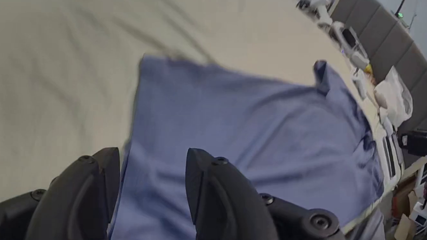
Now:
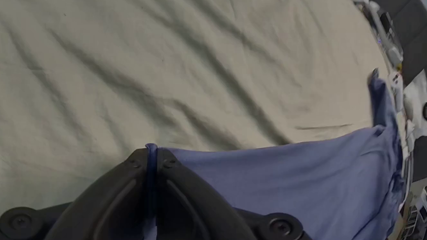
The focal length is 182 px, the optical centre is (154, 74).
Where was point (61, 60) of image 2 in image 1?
[115, 29]
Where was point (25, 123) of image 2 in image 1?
[95, 47]
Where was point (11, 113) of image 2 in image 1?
[87, 44]
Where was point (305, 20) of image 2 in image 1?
[249, 28]
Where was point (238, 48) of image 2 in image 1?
[197, 33]
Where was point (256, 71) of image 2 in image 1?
[206, 42]
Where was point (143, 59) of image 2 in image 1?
[152, 32]
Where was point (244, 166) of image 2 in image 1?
[197, 74]
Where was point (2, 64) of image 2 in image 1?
[81, 27]
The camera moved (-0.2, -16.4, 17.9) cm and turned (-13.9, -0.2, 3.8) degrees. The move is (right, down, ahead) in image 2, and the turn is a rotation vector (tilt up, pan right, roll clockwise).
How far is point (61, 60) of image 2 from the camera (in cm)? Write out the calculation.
Same point in image 1: (115, 29)
Lens distortion: too large to triangulate
Depth by eye ~ 15.9 cm
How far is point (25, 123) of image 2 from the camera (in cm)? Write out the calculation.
Same point in image 1: (95, 47)
Lens distortion: too large to triangulate
Depth by eye ~ 12.9 cm
